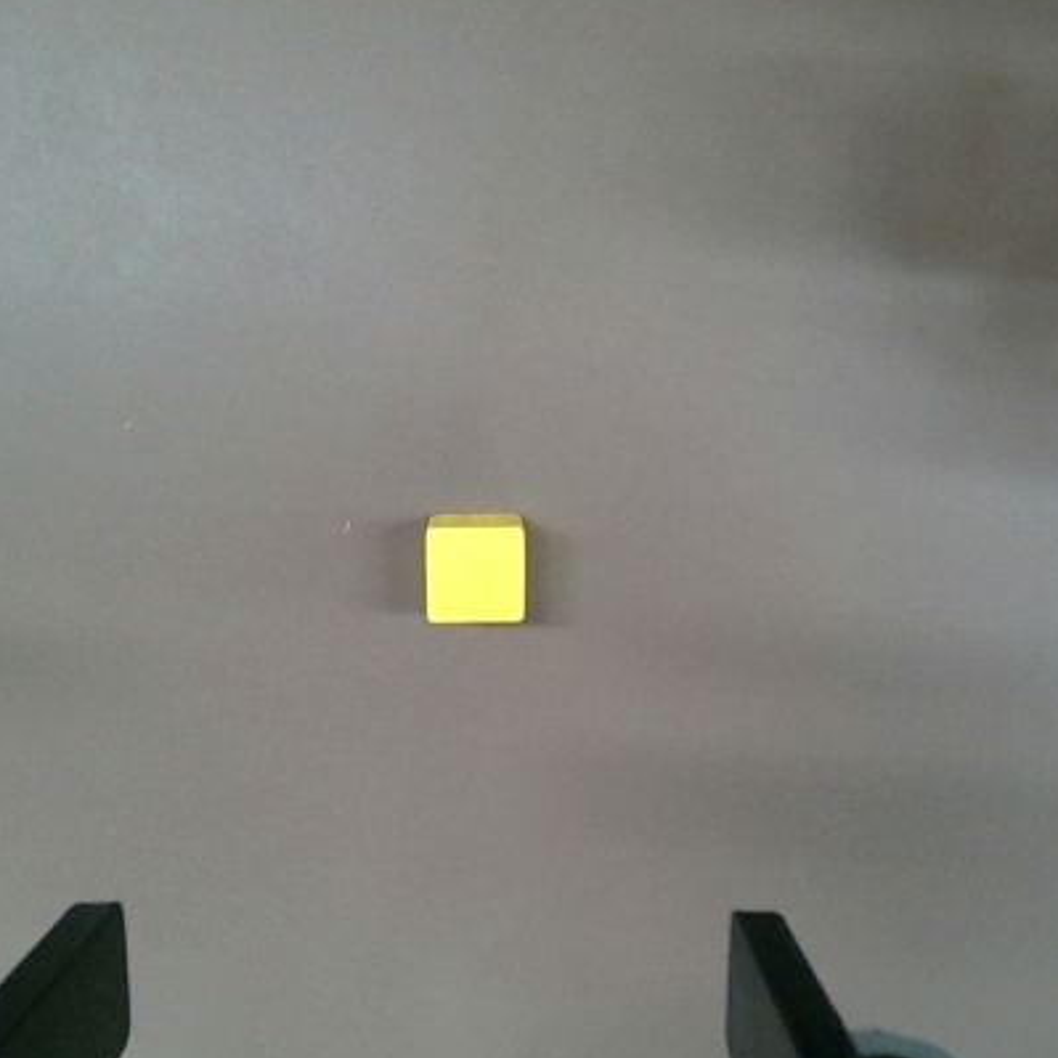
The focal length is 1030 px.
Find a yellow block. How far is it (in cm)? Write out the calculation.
Position in the image: (478, 552)
Edge pixels: (474, 515), (474, 621)
Apparent size = 621 - 515 = 106 px
Physical size ~ 5.4 cm
Depth = focal length * physical size / apparent size = 1030 * 5.4 / 106 = 52.5 cm
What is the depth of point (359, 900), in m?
0.61
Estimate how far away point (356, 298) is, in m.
0.54
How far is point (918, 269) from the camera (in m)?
0.54
